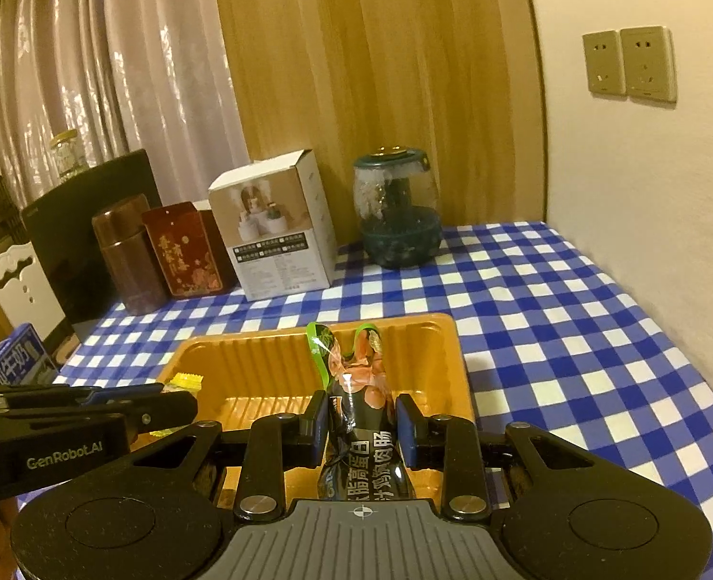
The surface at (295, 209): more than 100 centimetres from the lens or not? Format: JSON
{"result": false}

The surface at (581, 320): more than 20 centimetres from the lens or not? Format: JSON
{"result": true}

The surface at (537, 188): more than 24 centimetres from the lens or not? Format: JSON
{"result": true}

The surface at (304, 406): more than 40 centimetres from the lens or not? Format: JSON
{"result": false}

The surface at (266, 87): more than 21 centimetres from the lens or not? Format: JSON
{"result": true}

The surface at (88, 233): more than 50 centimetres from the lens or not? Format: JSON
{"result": true}

